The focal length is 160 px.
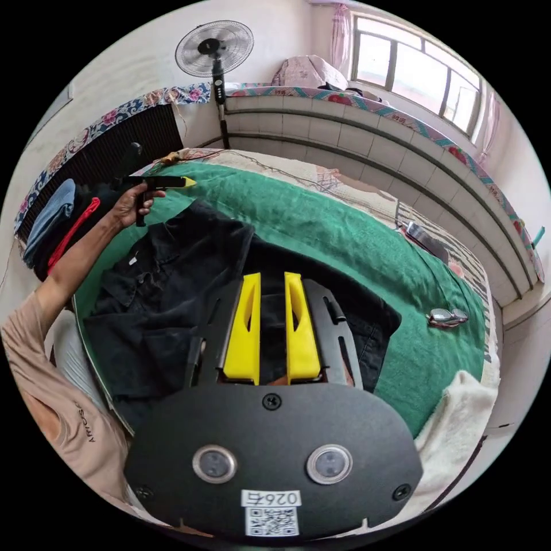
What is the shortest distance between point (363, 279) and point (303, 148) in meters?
1.326

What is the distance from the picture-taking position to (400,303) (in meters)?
0.324

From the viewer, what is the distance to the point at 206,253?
14.40 inches

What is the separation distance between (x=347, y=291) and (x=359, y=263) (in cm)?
10.5

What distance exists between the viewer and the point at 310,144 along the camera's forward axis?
103.8 cm

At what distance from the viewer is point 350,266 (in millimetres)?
365

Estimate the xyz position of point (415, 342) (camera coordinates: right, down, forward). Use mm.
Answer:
(319, 147, 268)

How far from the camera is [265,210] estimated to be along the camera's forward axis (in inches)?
17.51

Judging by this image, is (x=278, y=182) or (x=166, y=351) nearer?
(x=166, y=351)

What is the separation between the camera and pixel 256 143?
122.7 centimetres

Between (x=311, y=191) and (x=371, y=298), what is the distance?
1.275ft

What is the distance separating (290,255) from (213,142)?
170.5 cm

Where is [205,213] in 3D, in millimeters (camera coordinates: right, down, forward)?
(-191, -173, 387)

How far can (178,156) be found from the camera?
673mm

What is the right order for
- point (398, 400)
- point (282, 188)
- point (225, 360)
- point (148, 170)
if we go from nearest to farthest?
point (225, 360), point (398, 400), point (282, 188), point (148, 170)

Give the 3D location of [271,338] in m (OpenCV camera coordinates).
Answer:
(-0.009, 0.103, 0.268)

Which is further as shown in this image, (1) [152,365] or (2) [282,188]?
(2) [282,188]

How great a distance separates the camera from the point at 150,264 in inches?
14.22

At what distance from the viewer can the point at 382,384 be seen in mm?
238

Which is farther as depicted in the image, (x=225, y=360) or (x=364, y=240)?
(x=364, y=240)

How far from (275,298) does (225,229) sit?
8.34 inches

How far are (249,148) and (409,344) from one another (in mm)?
1875

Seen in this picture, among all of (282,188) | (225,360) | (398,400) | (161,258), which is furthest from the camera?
(282,188)
